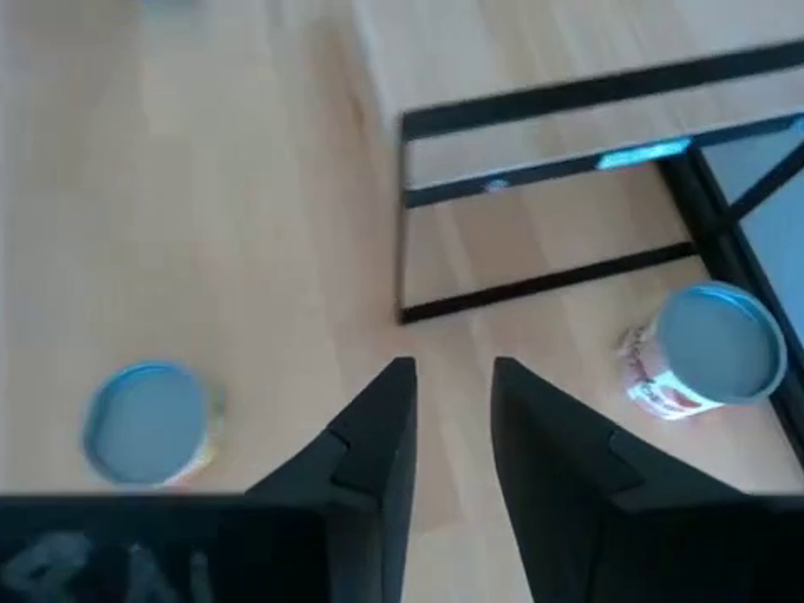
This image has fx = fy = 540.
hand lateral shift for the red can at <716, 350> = 15 centimetres to the right.
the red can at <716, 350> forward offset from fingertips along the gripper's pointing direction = 15 centimetres.
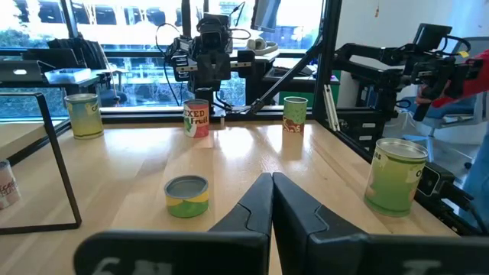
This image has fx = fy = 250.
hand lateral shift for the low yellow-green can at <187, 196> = 10 centimetres to the left.
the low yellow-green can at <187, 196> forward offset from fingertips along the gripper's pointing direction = 22 centimetres.
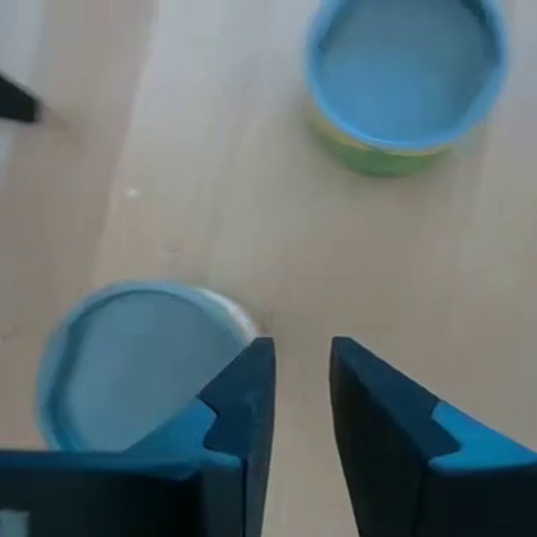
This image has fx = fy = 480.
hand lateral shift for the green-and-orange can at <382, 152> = 3 centimetres to the right.
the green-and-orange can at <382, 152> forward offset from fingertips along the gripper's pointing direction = 7 centimetres.
